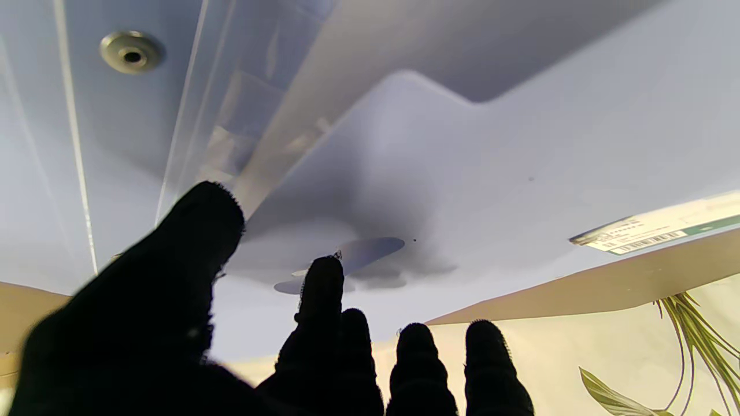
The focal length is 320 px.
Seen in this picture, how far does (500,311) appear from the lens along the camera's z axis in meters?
0.43

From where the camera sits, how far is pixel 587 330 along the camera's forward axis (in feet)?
1.57

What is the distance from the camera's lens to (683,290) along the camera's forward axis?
15.33 inches

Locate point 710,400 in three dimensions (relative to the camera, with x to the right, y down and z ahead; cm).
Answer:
(48.6, 25.7, 42.3)

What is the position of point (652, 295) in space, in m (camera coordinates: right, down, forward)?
(0.384, 0.106, 0.406)

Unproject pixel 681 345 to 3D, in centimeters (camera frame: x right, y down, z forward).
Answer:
(48.2, 19.5, 46.1)

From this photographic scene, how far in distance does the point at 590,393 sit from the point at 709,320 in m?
0.24

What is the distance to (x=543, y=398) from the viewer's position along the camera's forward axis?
1.414ft

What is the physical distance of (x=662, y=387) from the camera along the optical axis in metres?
0.43

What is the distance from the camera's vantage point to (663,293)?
0.40 m

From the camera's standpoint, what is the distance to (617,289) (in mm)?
362

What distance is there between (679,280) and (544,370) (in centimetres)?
20.4

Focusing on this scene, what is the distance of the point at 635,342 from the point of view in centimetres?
46.5

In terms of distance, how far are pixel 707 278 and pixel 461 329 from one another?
0.29 meters

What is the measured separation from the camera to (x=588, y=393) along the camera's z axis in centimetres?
43.1
